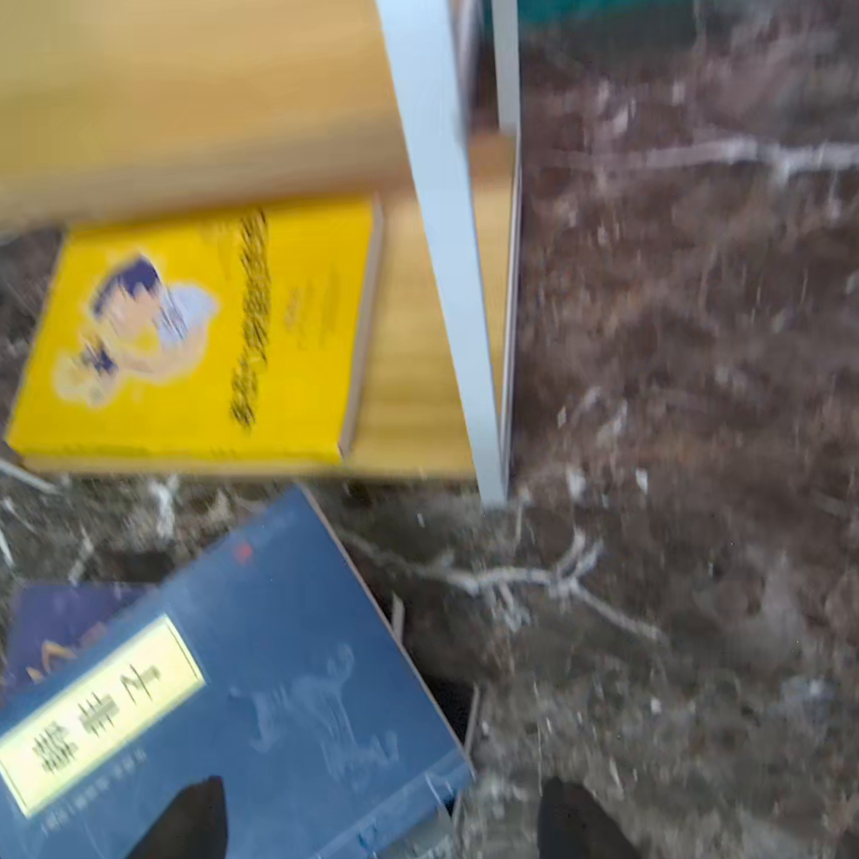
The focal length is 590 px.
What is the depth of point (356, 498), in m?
0.323
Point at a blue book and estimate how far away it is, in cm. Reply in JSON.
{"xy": [247, 677], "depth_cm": 24.6}
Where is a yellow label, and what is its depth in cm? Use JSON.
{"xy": [149, 677], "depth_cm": 25.1}
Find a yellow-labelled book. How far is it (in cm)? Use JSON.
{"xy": [201, 337], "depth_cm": 32.3}
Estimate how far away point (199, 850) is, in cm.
8.2
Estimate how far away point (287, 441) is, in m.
0.287
